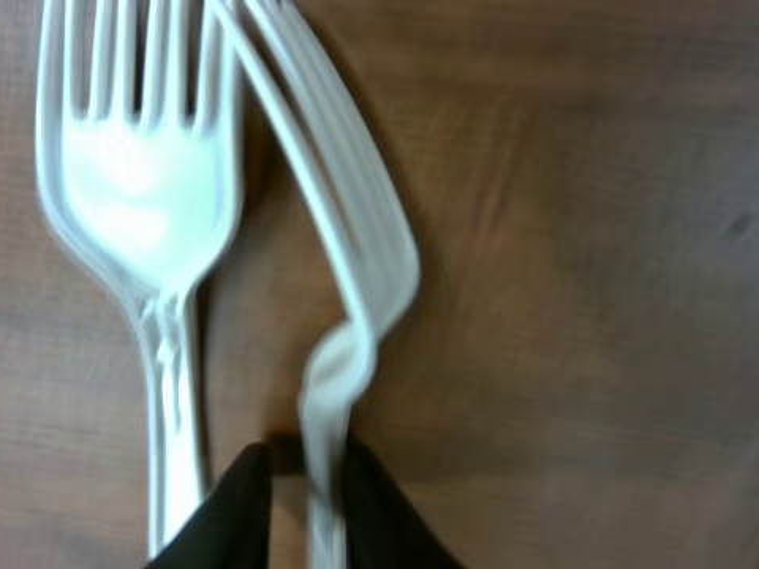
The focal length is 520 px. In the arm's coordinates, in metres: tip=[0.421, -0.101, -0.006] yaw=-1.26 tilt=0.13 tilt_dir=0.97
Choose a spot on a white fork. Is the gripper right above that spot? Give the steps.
White fork: at (138, 171)
Where the gripper would land: (307, 463)
Error right in the picture ≈ -0.026 m
Error up in the picture ≈ 0.053 m
Picture right, in the arm's axes = (cos(yaw), sin(yaw)) = (cos(-1.26), sin(-1.26)) = (0.306, -0.952)
Picture up, in the arm's axes = (-sin(yaw), cos(yaw)) = (0.952, 0.306)
Move = error right * picture right + error up * picture up = -0.026 * (0.306, -0.952) + 0.053 * (0.952, 0.306) = (0.042, 0.041) m
Target = tip + move = (0.421, -0.101) + (0.042, 0.041) = (0.463, -0.060) m
Length of the move = sqrt(0.042^2 + 0.041^2) = 0.059 m
Lined up (within 0.02 m)? 0.059 >= 0.02, so no
